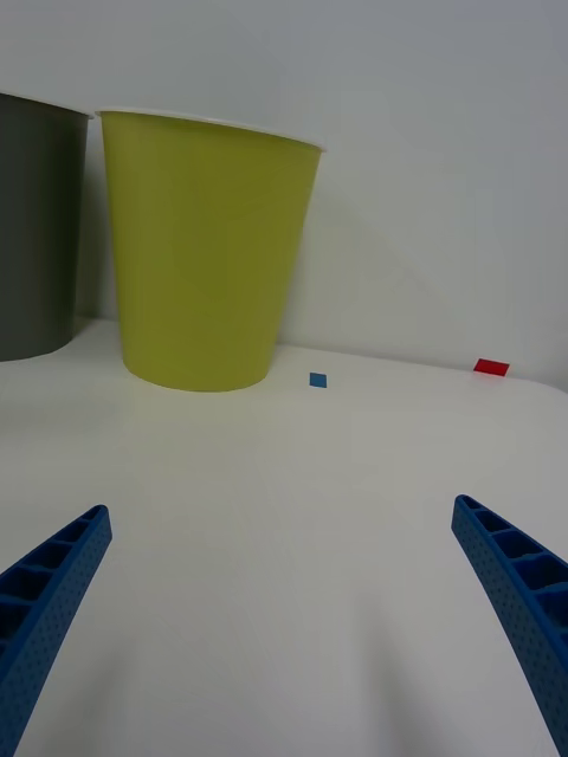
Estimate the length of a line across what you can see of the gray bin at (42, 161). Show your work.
Actual size ≈ 22.4 cm
Edges: (44, 104), (44, 353)
Apparent size = 353 - 104 = 249 px
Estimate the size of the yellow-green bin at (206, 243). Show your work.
Actual size ≈ 22.9 cm
Edges: (167, 386), (212, 122)
Apparent size = √((212 - 167)² + (386 - 122)²) = 268 px
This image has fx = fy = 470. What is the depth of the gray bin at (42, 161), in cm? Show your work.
Depth = focal length · actual size / apparent size = 470 · 22.4 / 249 = 42.3 cm
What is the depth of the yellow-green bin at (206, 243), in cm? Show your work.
Depth = focal length · actual size / apparent size = 470 · 22.9 / 268 = 40.2 cm
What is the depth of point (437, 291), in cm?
57.9
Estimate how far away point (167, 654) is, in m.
0.20
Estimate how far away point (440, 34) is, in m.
0.46
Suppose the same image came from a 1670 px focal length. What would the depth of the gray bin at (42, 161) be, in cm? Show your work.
Depth = focal length · actual size / apparent size = 1670 · 22.4 / 249 = 150.2 cm
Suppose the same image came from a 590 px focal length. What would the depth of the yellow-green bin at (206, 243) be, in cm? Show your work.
Depth = focal length · actual size / apparent size = 590 · 22.9 / 268 = 50.4 cm
